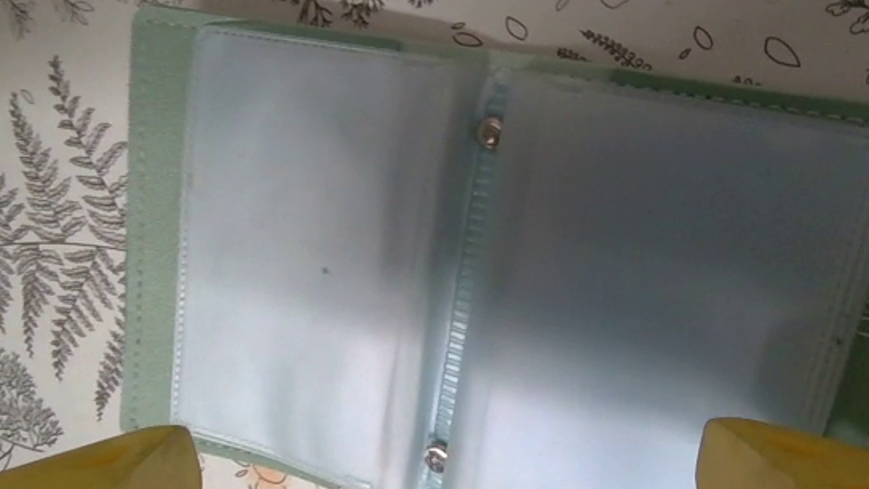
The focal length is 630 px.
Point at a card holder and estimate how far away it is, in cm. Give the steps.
Location: (480, 285)
Edge pixels: (178, 247), (841, 375)
Span in the image = √((841 − 178)² + (375 − 247)²) = 675 px
True span ≈ 13.7 cm
Depth = focal length × true span / span in the image = 630 × 13.7 / 675 = 12.8 cm
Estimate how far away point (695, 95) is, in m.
0.110
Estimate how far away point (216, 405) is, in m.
0.150
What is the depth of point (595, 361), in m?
0.116
